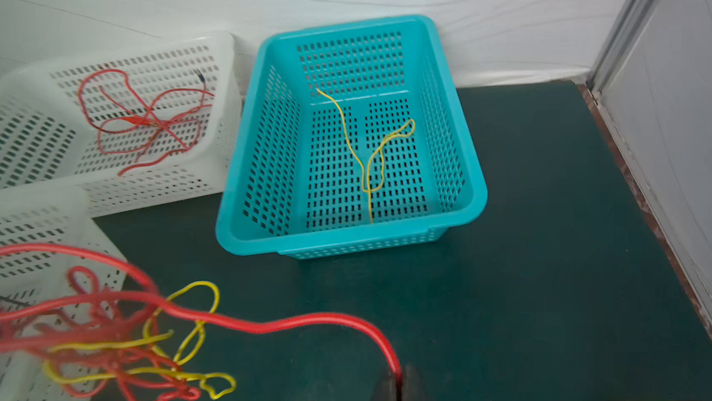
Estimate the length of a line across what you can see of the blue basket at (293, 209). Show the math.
True size ≈ 25.9 cm
Opposite edges: (234, 154), (465, 121)
Size in pixels = √((465 - 234)² + (154 - 121)²) = 233 px
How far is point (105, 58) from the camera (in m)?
0.44
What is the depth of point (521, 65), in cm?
50.9
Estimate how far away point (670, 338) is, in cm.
29.2
